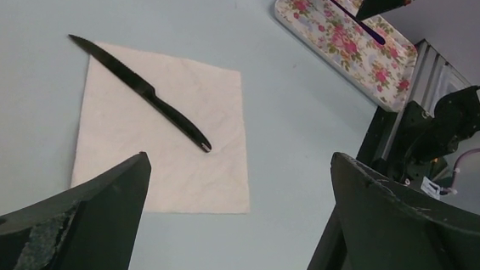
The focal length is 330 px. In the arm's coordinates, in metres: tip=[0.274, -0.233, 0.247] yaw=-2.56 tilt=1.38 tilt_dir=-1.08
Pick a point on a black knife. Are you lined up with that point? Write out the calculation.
Black knife: pixel (115, 66)
Spot straight below the gripper: (146, 237)
Offset right in the image ≈ -0.062 m
Offset up in the image ≈ 0.194 m
Image right, in the arm's axes = (cos(yaw), sin(yaw)) = (cos(-2.56), sin(-2.56)) = (-0.836, -0.549)
Image up, in the arm's axes = (-sin(yaw), cos(yaw)) = (0.549, -0.836)
Move = offset right · image right + offset up · image up = -0.062 · (-0.836, -0.549) + 0.194 · (0.549, -0.836) = (0.158, -0.128) m
Goal = tip + move = (0.274, -0.233) + (0.158, -0.128) = (0.432, -0.361) m
Length of the move = √(0.158² + (-0.128)²) = 0.203 m
Lined up (within 0.02 m)? 0.203 ≥ 0.02, so no
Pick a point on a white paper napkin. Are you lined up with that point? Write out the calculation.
White paper napkin: pixel (193, 181)
Spot straight below the gripper: (146, 237)
Offset right in the image ≈ 0.046 m
Offset up in the image ≈ 0.066 m
Image right, in the arm's axes = (cos(yaw), sin(yaw)) = (cos(-2.56), sin(-2.56)) = (-0.836, -0.549)
Image up, in the arm's axes = (-sin(yaw), cos(yaw)) = (0.549, -0.836)
Move = offset right · image right + offset up · image up = 0.046 · (-0.836, -0.549) + 0.066 · (0.549, -0.836) = (-0.002, -0.080) m
Goal = tip + move = (0.274, -0.233) + (-0.002, -0.080) = (0.272, -0.313) m
Length of the move = √((-0.002)² + (-0.080)²) = 0.080 m
Lined up (within 0.02 m)? 0.080 ≥ 0.02, so no
